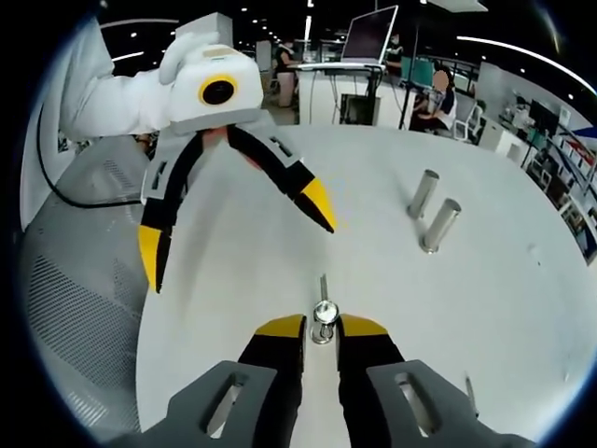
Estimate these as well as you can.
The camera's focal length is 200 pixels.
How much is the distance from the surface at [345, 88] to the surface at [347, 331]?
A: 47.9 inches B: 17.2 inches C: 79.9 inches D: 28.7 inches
C
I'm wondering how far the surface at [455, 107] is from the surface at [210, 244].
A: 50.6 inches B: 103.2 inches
B
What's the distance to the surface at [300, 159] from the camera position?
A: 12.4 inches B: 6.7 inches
B
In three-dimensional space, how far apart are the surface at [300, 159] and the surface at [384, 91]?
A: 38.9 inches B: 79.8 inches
B
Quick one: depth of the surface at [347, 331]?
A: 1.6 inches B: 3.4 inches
B
